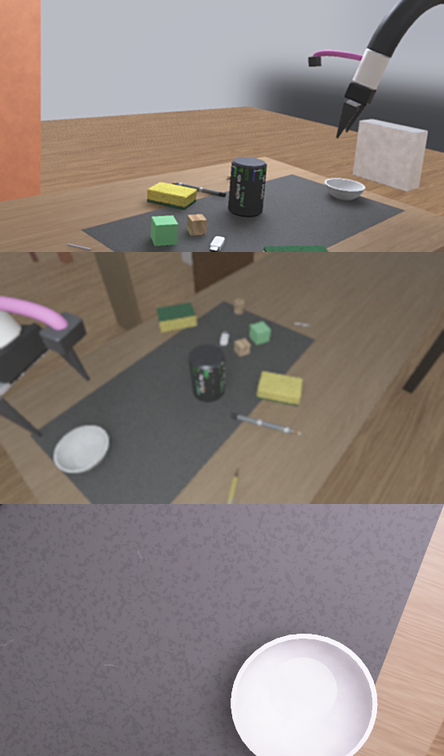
### How far back from the lens is the surface at [43, 543] in cm?
31.9 centimeters

### What depth would a depth sensor at the camera report for the bowl at [304, 703] in cm?
30.7 centimeters

### In this picture, how far from the camera is the surface at [92, 722] in cm?
34.0 centimeters

